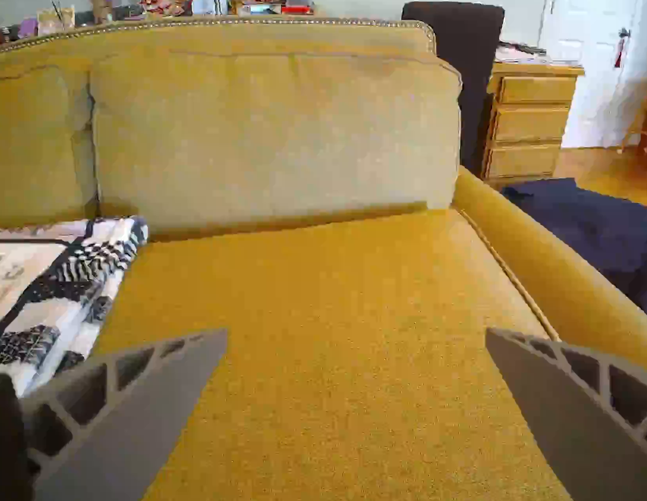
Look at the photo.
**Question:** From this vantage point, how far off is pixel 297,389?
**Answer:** 12.2 in

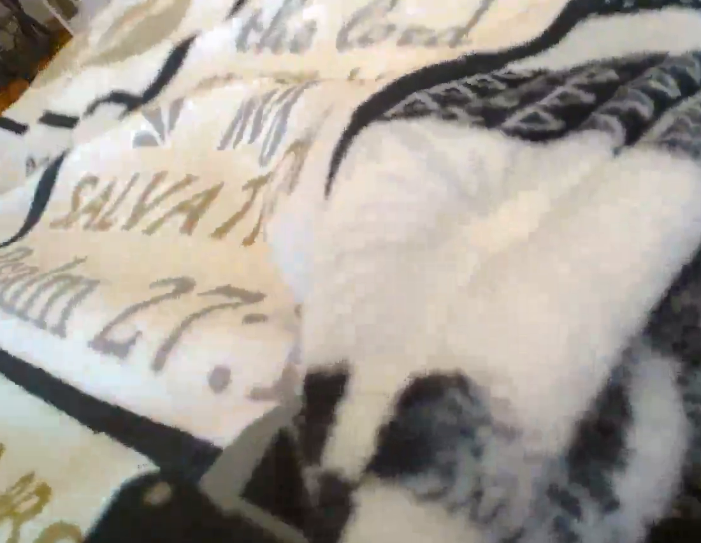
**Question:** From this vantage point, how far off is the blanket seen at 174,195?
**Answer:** 11.7 in

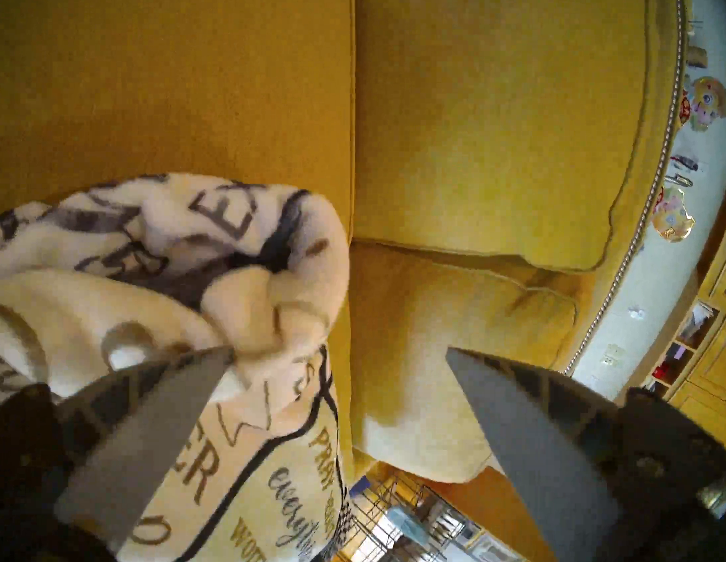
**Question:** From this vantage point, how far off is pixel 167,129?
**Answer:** 6.7 in

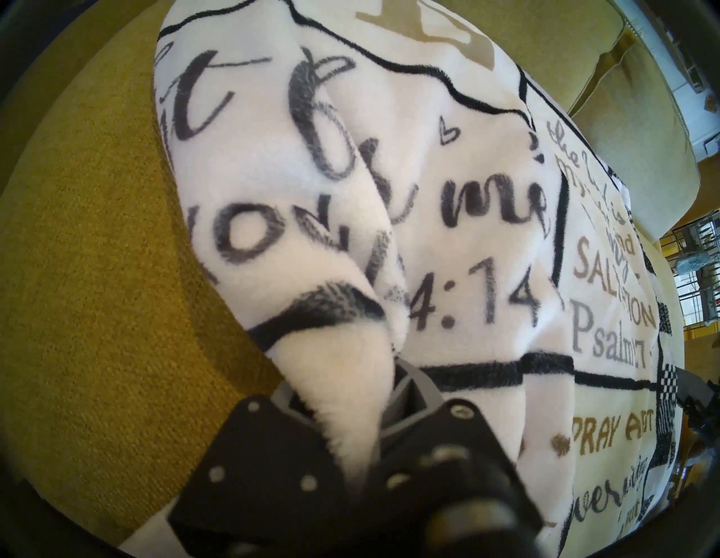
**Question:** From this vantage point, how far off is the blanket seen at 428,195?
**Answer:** 5.2 in

